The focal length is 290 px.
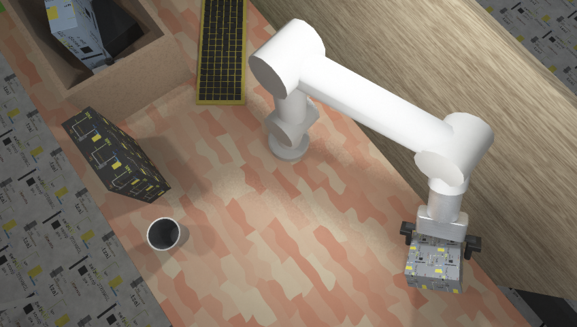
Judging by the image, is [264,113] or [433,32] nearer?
[433,32]

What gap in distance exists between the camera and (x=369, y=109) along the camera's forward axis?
441 millimetres

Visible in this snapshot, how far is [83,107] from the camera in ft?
2.16

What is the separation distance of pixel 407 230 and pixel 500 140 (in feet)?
0.92

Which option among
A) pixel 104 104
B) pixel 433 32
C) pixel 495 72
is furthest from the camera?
pixel 104 104

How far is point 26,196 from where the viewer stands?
1.58 m

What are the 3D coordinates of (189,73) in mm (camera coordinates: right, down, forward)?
(-269, -243, 800)

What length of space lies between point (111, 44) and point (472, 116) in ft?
2.82

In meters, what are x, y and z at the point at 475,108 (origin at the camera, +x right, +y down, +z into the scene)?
(0.401, -0.117, 0.631)

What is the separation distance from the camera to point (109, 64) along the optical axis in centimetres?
74.1

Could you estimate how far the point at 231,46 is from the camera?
83.3 centimetres

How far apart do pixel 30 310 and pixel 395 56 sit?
6.398ft

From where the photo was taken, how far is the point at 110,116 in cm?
73.8

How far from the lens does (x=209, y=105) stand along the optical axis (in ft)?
2.62

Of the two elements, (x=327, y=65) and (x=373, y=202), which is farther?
(x=373, y=202)

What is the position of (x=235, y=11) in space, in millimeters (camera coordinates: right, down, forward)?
(-156, -443, 864)

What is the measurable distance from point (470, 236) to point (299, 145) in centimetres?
41.3

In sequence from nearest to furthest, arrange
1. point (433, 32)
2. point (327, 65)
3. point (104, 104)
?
point (327, 65), point (433, 32), point (104, 104)

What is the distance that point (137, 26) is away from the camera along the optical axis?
0.81 meters

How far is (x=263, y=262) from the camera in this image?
707 mm

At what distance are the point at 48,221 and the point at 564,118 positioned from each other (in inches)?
81.06

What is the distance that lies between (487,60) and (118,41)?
87.5 centimetres
